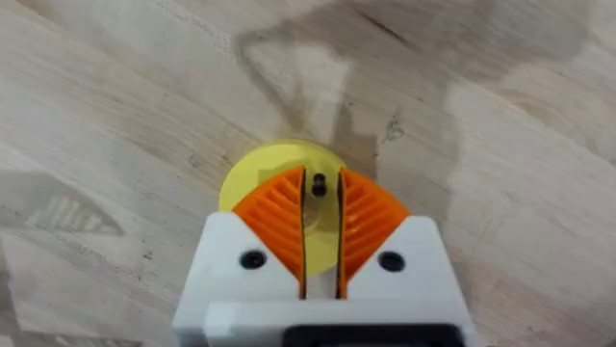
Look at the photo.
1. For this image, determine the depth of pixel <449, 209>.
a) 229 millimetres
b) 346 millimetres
a) 229 millimetres
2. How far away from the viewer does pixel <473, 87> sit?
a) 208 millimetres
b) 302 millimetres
a) 208 millimetres
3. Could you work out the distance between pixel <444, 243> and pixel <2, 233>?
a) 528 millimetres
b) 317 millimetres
b) 317 millimetres
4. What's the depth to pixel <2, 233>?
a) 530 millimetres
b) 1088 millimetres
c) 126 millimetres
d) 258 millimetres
d) 258 millimetres
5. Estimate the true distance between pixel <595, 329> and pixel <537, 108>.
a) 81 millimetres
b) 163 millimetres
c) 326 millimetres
b) 163 millimetres
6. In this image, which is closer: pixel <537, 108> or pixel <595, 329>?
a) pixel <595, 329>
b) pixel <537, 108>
b) pixel <537, 108>
